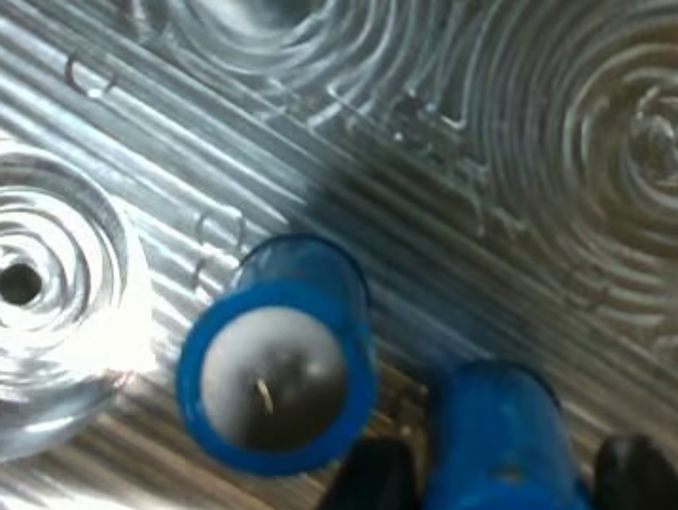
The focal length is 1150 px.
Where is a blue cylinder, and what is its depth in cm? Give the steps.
Location: (273, 372)
Edge pixels: (180, 355), (374, 355)
Apparent size = 374 - 180 = 194 px
Physical size ≈ 1.8 cm
Depth = focal length · physical size / apparent size = 1150 · 1.8 / 194 = 10.7 cm
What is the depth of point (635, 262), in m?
0.155
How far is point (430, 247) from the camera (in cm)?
15.2
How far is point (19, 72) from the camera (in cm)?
14.5
